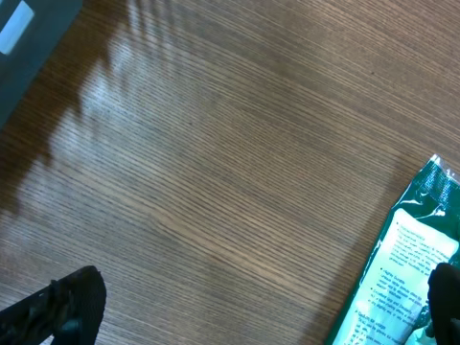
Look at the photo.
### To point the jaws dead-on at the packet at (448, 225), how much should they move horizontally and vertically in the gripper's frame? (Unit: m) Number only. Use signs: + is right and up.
0.134, -0.063

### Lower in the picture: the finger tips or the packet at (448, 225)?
the finger tips

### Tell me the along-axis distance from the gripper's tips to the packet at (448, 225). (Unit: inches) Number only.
4.6

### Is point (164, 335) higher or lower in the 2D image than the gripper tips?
lower

